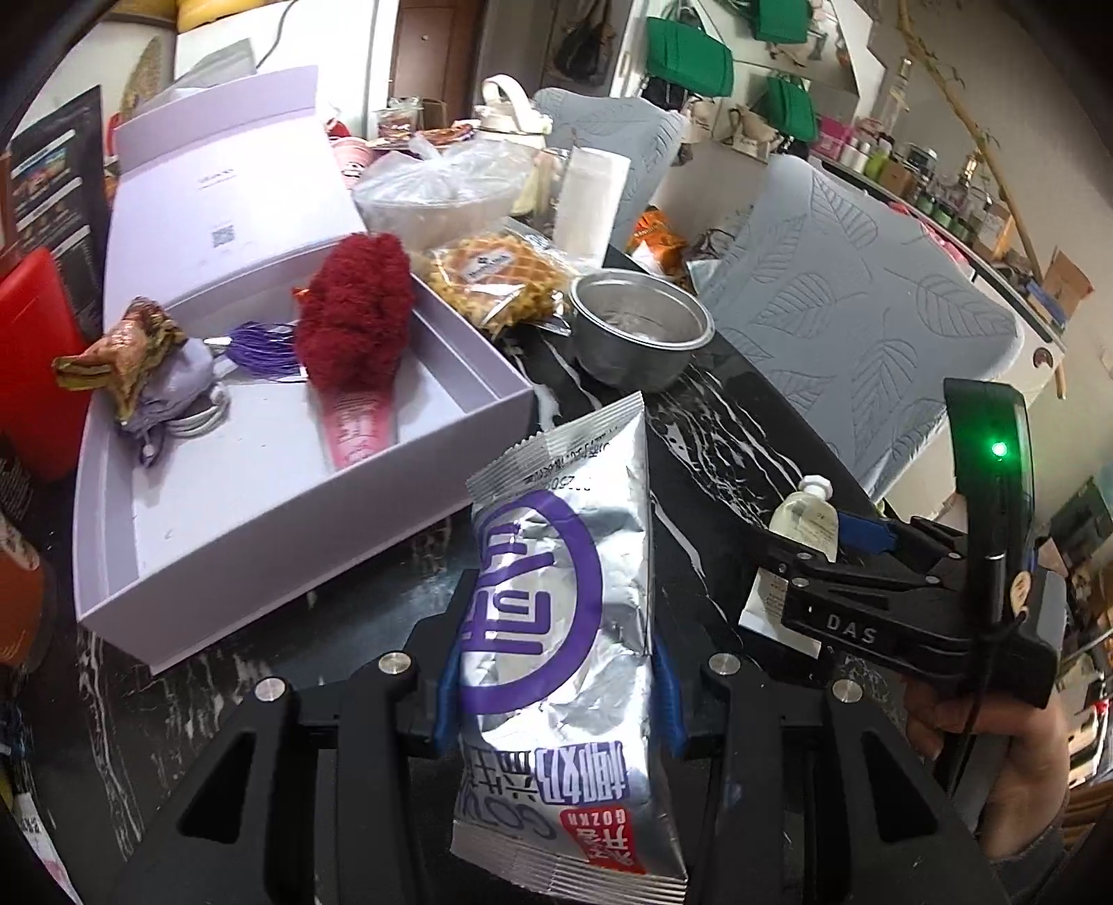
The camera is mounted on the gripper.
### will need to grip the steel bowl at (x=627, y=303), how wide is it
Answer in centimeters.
It's about 7.3 centimeters across.

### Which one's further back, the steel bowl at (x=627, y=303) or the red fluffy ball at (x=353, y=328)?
I'd go with the steel bowl.

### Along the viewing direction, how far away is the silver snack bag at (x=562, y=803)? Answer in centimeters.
It's 6.5 centimeters away.

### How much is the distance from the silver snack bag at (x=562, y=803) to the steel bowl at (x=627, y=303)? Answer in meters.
approx 0.301 meters

